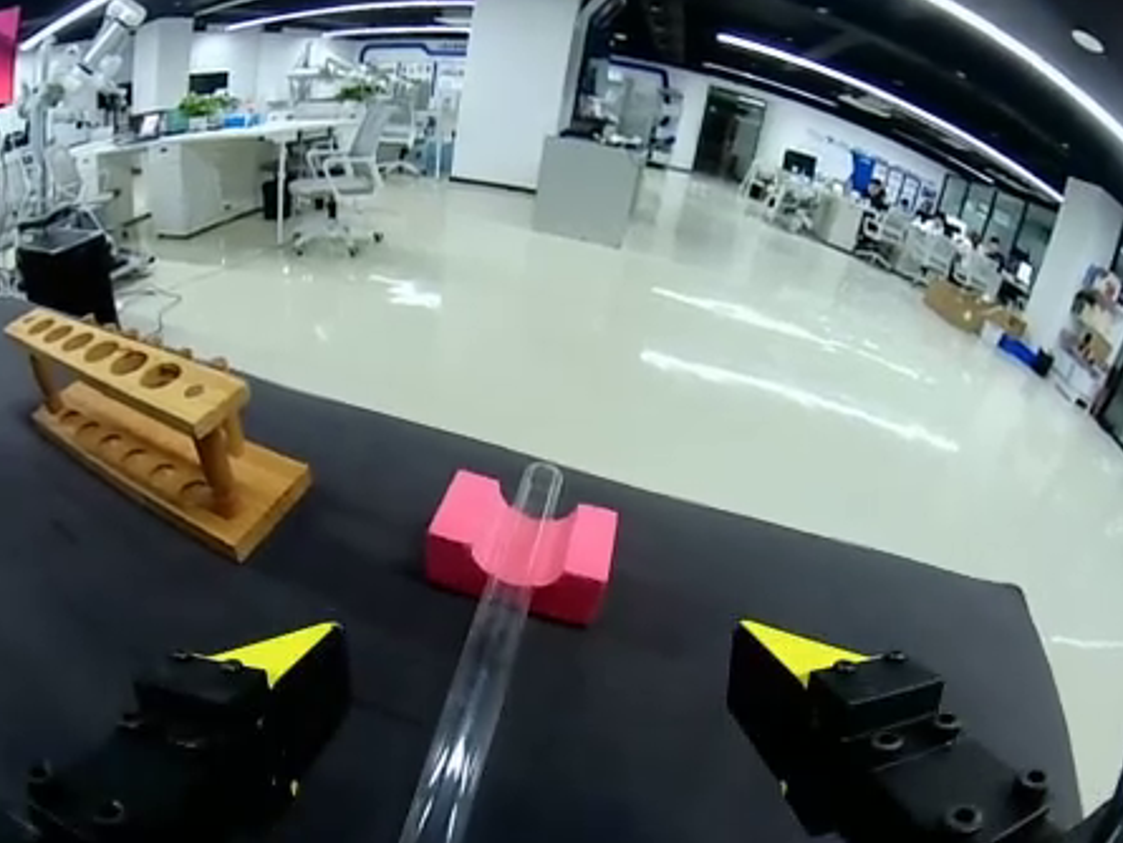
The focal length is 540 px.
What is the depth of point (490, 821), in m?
0.16
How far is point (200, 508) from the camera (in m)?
0.23
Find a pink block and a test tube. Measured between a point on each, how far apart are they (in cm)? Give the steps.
Pink block: pixel (569, 574), depth ~ 21.8 cm
Test tube: pixel (445, 796), depth ~ 16.1 cm
Offset in the image plane ~ 8.8 cm
Depth offset = 21.8 - 16.1 = 5.7 cm
Total distance = sqrt(offset in the image plane**2 + depth offset**2) = sqrt(8.8**2 + 5.7**2) = 10.5 cm
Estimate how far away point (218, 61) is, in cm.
415.8
